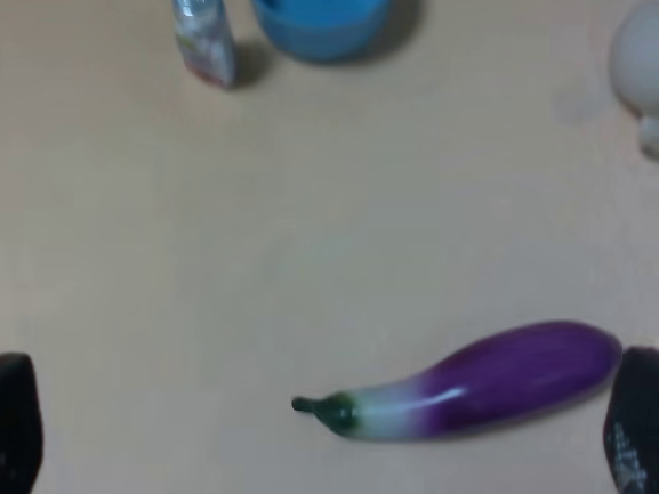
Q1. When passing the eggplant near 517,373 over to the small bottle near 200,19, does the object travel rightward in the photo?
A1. no

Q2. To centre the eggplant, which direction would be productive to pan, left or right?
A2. right

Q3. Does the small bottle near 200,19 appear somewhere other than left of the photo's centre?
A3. no

